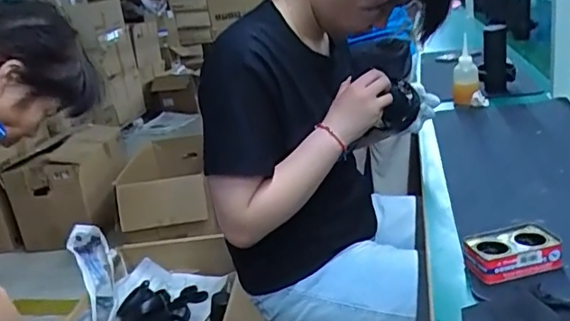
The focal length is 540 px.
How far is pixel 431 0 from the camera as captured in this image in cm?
80.8

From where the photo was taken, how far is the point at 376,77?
0.838 meters

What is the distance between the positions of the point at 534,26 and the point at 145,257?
5.392 feet

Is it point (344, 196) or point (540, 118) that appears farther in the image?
point (540, 118)

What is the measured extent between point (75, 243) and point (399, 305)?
0.988 meters

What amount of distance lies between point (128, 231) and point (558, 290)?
1.978 meters

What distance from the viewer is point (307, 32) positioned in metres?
0.938

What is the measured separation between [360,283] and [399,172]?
3.545ft

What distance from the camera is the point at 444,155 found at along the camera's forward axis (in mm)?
1005

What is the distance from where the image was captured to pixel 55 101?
875mm

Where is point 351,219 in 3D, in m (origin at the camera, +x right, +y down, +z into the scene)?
(0.118, 0.105, 0.960)

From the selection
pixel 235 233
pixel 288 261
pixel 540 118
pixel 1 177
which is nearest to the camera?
pixel 235 233

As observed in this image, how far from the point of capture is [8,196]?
2.381m

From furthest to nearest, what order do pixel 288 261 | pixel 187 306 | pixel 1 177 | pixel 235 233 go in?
pixel 1 177 > pixel 187 306 > pixel 288 261 > pixel 235 233

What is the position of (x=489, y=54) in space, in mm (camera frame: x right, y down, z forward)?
(506, -262, 1338)

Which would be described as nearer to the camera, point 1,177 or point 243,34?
point 243,34

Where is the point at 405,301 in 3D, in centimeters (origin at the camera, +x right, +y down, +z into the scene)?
(19.3, 22.6, 86.7)

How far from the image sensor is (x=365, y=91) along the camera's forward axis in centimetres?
84.2

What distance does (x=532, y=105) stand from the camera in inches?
47.16

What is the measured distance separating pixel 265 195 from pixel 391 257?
0.273m

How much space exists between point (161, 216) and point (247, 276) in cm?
143.6

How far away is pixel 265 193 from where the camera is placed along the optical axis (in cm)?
81.1

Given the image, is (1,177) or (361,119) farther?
(1,177)
